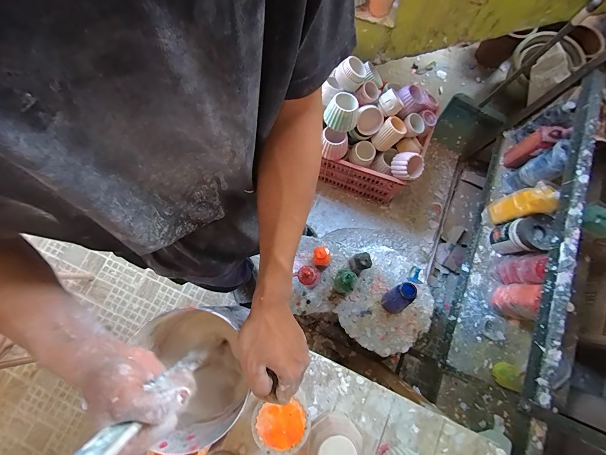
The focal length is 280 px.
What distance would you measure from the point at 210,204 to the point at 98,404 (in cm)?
21.7

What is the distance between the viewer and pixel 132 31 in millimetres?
160

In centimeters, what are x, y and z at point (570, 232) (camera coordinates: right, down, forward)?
(67.1, 1.2, 70.6)

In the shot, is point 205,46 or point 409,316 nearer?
point 205,46

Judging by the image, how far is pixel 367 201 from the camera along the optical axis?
55.00 inches

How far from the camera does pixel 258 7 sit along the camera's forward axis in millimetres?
190

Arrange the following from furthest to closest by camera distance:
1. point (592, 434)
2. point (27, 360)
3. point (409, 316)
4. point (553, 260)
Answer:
point (27, 360) → point (409, 316) → point (553, 260) → point (592, 434)

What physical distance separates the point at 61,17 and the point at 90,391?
0.285 m

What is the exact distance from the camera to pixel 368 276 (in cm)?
95.4

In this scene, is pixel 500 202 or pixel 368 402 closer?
pixel 368 402

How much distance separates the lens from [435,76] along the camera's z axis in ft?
5.212

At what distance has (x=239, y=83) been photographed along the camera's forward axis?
22.3 cm

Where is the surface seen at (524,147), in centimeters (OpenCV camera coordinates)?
(81.3, -29.4, 103.5)

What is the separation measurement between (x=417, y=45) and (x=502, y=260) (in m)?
0.827

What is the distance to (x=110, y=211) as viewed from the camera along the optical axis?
0.241 meters

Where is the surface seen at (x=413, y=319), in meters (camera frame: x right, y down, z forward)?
(0.360, 0.300, 0.921)

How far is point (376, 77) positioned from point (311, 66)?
95.2 cm

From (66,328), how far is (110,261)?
4.017 ft

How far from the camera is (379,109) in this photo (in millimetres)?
1033

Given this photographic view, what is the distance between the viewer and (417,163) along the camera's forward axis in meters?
1.056

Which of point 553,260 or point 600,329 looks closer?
point 553,260

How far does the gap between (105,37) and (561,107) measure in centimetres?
127.9

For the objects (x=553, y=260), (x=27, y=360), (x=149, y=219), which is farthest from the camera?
(x=27, y=360)
